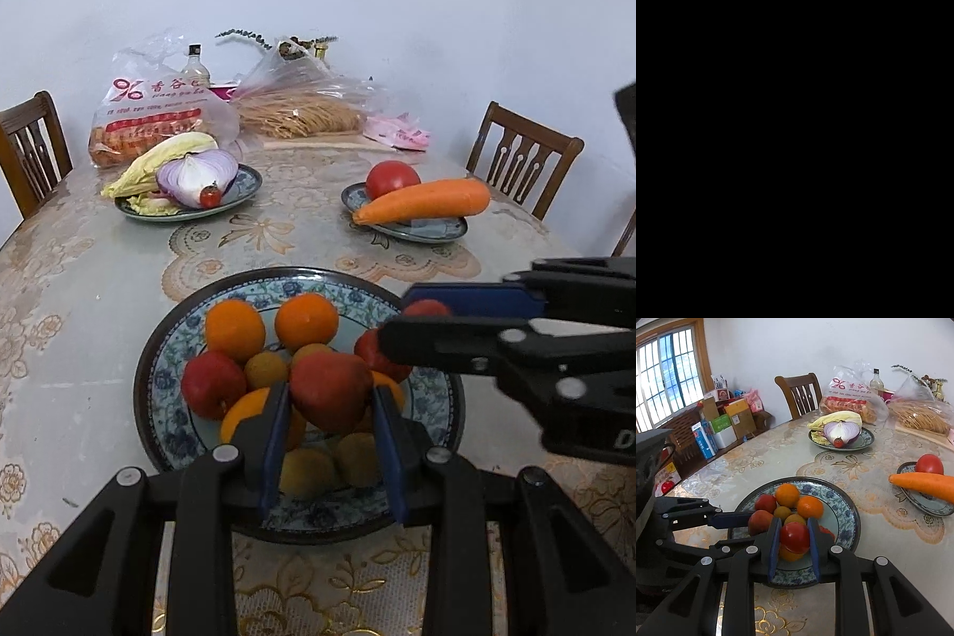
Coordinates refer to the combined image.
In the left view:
For my lab report, what is the width of the red apple located at 330,389? No need to be exact.
Answer: Approximately 3 cm
Camera distance of the fruit plate located at 160,371? No need to be exact.
Answer: Approximately 16 cm
What's the length of the vector from the red apple located at 330,389 to the table located at 76,287? No need to be exact.
Answer: Approximately 24 cm
Which has the larger depth value, the red apple located at 330,389 or the table located at 76,287?
Answer: The table
